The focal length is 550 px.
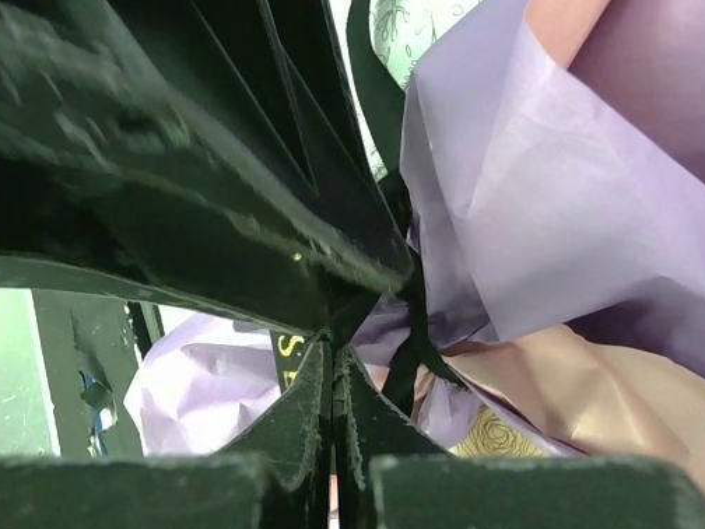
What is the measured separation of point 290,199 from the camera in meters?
0.10

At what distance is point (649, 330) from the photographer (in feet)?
0.36

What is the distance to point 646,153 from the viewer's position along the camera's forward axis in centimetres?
7.6

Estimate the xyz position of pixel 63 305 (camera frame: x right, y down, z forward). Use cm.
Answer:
(-21.8, 3.1, 40.5)

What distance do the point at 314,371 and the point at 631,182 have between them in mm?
72

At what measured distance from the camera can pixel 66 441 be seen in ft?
1.27

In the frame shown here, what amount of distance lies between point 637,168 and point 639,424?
8.5 cm

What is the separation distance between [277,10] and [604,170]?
0.247 feet

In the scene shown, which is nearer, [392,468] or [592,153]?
[392,468]

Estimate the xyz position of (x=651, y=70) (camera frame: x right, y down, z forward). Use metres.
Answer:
(0.051, -0.033, 0.097)

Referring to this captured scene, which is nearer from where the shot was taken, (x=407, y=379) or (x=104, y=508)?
(x=104, y=508)

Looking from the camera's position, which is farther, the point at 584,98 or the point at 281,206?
the point at 281,206

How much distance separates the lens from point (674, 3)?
88mm

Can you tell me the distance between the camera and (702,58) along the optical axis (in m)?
0.09

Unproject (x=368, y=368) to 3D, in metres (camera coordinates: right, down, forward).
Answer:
(0.005, 0.034, 0.177)

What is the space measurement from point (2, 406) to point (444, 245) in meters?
0.46

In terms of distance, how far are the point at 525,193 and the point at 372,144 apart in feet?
0.59

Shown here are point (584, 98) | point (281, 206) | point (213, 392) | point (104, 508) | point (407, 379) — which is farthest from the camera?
point (213, 392)

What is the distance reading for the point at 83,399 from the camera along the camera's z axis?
0.37 metres

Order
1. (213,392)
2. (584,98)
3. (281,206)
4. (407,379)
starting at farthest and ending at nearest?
(213,392)
(407,379)
(281,206)
(584,98)

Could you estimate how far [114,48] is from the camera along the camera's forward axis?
65 millimetres

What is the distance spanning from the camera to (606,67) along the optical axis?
0.10 m

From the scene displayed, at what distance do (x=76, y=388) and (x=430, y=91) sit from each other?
361 millimetres
